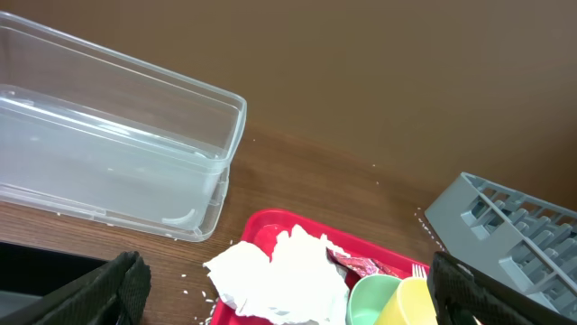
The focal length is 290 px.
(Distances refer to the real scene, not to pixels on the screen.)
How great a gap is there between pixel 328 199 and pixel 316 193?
2.1 centimetres

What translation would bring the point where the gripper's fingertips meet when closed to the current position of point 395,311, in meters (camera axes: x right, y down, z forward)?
(0.088, 0.087, 0.143)

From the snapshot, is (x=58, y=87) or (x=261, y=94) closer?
(x=58, y=87)

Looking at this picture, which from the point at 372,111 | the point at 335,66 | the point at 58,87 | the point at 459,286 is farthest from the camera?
the point at 372,111

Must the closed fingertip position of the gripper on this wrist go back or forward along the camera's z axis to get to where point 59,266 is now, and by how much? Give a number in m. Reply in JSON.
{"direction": "forward", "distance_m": 0.106}

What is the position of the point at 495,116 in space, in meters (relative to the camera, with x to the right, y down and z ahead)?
(0.448, -0.101, 0.630)

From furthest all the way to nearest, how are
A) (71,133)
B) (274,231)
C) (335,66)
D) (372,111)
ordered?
(372,111), (335,66), (274,231), (71,133)

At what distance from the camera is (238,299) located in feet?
0.840

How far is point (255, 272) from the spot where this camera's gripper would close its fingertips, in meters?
0.206

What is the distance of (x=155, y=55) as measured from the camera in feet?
1.782

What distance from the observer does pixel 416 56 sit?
55.9 centimetres

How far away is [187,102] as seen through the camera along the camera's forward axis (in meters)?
0.412

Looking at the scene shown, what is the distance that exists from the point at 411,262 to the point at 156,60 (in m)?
0.549

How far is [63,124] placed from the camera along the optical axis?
232 millimetres

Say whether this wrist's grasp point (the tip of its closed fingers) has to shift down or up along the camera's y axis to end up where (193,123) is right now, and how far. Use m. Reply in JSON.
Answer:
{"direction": "up", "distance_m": 0.092}

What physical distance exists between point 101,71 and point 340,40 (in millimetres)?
392

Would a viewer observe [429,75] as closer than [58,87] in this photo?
No

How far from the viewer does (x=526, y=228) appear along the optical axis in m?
0.570

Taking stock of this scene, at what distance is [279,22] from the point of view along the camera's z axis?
52.1 centimetres

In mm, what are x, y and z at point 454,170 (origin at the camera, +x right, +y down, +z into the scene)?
(397, 17, 698)

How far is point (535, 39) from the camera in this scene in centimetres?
55.0

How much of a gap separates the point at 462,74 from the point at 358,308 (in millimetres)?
510

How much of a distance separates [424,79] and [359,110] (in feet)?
0.457

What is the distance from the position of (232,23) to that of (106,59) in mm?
226

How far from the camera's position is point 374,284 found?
0.295 meters

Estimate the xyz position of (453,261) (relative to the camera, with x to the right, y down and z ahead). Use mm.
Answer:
(47, 28, 83)

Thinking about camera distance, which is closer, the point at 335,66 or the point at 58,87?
the point at 58,87
